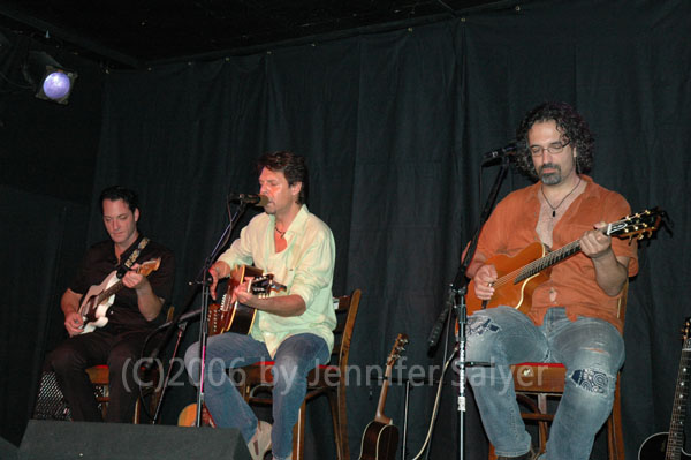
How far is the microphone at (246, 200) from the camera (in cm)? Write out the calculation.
Edges: (229, 198), (267, 201)
Actual size across the view ≈ 21.0 cm
Apparent size = √((267 − 229)² + (201 − 198)²) = 38 px
Focal length ≈ 680 px
Depth = focal length × actual size / apparent size = 680 × 21.0 / 38 = 375.8 cm
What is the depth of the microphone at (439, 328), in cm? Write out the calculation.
Edges: (447, 305), (428, 353)
Actual size across the view ≈ 22.0 cm
Apparent size = √((447 − 428)² + (353 − 305)²) = 52 px
Depth = focal length × actual size / apparent size = 680 × 22.0 / 52 = 287.7 cm
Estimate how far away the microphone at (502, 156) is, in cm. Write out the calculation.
Edges: (484, 157), (517, 151)
Actual size across the view ≈ 15.5 cm
Apparent size = √((517 − 484)² + (157 − 151)²) = 34 px
Depth = focal length × actual size / apparent size = 680 × 15.5 / 34 = 310.0 cm
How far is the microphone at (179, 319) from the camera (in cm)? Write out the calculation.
Edges: (157, 329), (201, 311)
Actual size across the view ≈ 27.8 cm
Apparent size = √((201 − 157)² + (329 − 311)²) = 48 px
Depth = focal length × actual size / apparent size = 680 × 27.8 / 48 = 393.8 cm
